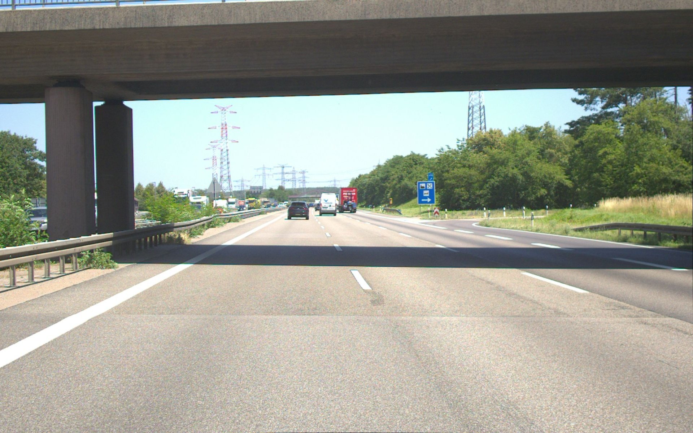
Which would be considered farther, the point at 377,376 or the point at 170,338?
the point at 170,338

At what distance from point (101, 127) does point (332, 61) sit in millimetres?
6419

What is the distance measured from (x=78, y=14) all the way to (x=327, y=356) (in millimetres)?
18553

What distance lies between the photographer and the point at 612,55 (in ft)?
97.1

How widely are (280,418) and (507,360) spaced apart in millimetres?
4104

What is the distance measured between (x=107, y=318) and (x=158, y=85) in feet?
75.3

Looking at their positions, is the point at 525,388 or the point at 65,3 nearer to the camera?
the point at 525,388

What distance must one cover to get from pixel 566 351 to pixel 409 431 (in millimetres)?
5174

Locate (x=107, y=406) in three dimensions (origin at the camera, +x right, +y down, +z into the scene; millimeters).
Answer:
(-1783, 1458, 9316)

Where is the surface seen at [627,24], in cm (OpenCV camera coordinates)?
(666, -438, 2909)

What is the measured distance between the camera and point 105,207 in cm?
3237

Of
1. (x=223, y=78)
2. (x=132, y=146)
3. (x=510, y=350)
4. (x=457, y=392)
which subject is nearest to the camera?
(x=457, y=392)

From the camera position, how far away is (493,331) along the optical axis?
1498 cm

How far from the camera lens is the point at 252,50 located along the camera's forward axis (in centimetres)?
3039

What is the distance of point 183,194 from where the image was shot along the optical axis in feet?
196

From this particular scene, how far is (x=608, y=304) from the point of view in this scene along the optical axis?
19308 mm

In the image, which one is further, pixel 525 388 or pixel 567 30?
pixel 567 30

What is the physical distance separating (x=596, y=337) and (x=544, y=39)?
16.4 meters

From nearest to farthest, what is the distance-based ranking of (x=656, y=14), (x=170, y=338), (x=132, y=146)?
(x=170, y=338) → (x=656, y=14) → (x=132, y=146)

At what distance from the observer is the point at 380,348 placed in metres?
13.1

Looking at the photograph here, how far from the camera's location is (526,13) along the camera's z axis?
27.9 m

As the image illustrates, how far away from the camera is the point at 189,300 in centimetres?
1913

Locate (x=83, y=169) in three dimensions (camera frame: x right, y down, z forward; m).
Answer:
(-6.53, -1.06, 31.01)
